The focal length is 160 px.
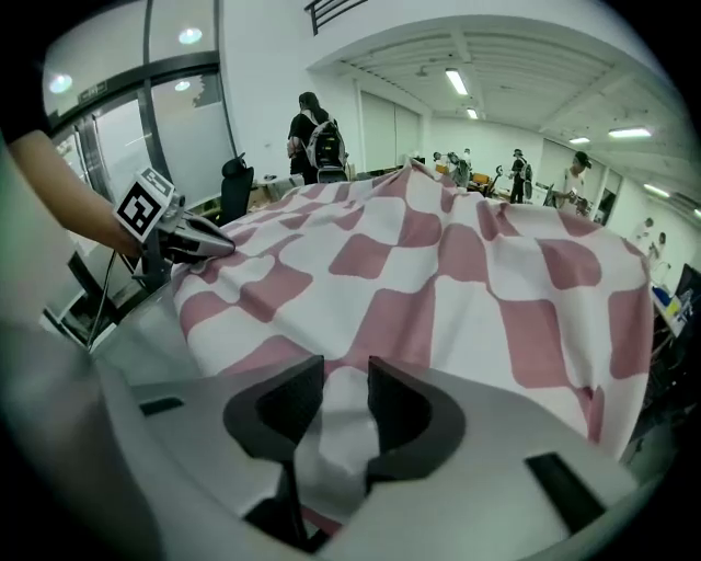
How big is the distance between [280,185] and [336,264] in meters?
2.158

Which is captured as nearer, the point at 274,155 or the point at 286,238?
the point at 286,238

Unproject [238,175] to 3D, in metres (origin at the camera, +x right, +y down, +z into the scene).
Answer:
(-0.936, -0.862, 1.115)

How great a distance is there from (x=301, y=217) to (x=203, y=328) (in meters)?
0.271

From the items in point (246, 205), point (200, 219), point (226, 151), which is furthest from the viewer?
point (226, 151)

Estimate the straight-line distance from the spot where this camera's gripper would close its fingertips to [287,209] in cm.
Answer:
42.7

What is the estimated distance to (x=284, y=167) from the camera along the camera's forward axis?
2028 mm

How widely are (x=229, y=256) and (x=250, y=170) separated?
1281 millimetres

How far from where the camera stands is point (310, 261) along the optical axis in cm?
21.2

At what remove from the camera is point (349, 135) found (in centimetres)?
255.7

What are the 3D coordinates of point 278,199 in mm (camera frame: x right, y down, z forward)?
(-820, -909, 1748)

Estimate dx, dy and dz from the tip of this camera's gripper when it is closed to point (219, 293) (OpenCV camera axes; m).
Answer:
(-0.163, -0.033, 0.078)

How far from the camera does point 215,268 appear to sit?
0.714 feet

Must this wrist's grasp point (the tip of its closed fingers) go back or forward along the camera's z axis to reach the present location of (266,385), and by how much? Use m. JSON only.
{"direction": "back", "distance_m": 0.038}

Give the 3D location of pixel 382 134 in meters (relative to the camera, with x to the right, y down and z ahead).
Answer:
(0.837, -3.535, 3.276)

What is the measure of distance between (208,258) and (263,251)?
4.29 inches

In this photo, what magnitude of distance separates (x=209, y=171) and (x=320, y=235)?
257.9cm

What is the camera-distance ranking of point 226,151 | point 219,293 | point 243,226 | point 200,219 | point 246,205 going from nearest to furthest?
point 219,293 < point 200,219 < point 243,226 < point 246,205 < point 226,151

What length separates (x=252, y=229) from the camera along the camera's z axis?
1.041 feet

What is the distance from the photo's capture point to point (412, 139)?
423.8 cm

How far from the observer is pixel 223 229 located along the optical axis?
0.372 meters

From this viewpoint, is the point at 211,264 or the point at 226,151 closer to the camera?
the point at 211,264

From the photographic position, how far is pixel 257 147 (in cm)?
165.8

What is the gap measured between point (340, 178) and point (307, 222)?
148.1 cm

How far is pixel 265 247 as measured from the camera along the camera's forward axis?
0.837ft
